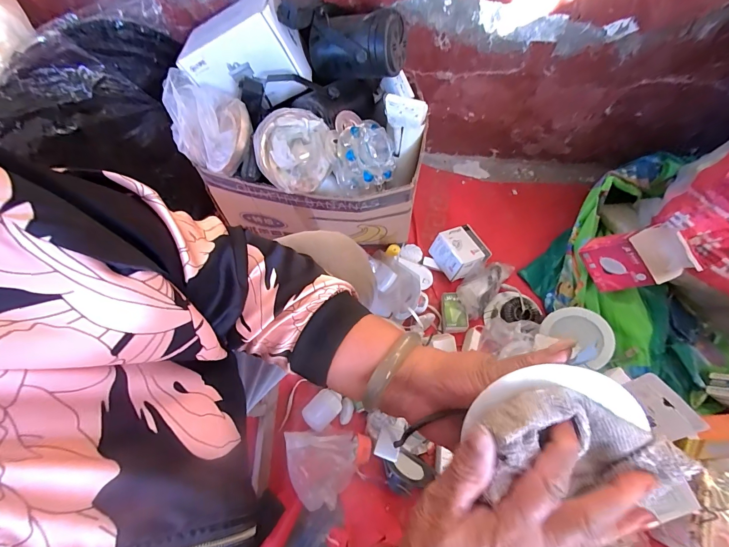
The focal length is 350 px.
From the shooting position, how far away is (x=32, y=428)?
0.500ft

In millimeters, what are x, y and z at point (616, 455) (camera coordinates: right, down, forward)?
(154, 111, 212)

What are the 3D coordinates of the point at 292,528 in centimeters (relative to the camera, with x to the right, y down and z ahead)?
(-14.1, 49.5, 67.4)

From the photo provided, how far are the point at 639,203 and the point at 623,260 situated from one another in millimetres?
239

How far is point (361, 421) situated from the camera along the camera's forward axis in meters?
0.74

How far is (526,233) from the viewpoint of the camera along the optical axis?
94.3 centimetres

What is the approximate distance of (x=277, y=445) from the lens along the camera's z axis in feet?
2.37

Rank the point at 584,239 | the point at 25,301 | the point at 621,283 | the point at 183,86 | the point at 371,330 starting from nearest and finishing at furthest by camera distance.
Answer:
the point at 25,301, the point at 371,330, the point at 183,86, the point at 621,283, the point at 584,239

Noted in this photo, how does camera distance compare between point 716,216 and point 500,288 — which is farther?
point 500,288

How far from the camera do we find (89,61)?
650 mm

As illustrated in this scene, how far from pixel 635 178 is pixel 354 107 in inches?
26.57

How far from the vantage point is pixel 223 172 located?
0.65 m

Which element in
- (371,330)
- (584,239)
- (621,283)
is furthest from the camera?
(584,239)

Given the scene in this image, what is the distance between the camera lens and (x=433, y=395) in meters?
0.25

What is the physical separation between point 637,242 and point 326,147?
58.8cm

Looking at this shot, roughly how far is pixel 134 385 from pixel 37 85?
73.2 centimetres

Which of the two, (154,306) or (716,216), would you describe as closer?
(154,306)

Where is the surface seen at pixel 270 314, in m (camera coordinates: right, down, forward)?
(-0.078, 0.034, 0.289)

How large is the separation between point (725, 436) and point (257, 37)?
1096 millimetres

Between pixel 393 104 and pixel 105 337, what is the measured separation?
575 millimetres

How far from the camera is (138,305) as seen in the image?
17.1 centimetres

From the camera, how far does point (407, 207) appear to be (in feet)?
2.34

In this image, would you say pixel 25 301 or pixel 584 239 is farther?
pixel 584 239
